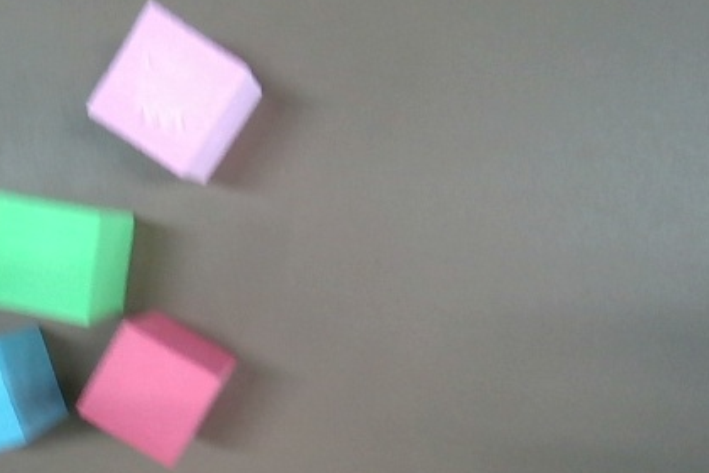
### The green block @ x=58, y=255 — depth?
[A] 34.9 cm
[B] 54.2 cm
A

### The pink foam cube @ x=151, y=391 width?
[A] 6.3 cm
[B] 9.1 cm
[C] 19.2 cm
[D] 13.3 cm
A

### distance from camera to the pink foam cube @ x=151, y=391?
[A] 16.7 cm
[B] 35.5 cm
B

